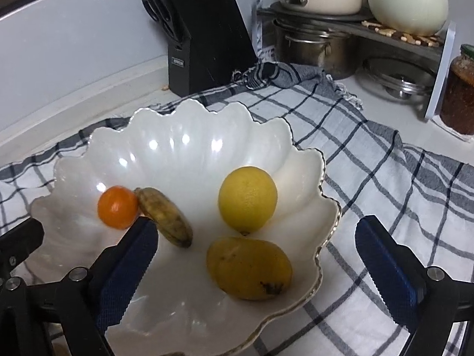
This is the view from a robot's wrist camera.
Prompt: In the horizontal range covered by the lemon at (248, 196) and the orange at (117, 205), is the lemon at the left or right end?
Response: right

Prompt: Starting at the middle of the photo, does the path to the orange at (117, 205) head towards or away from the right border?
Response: away from

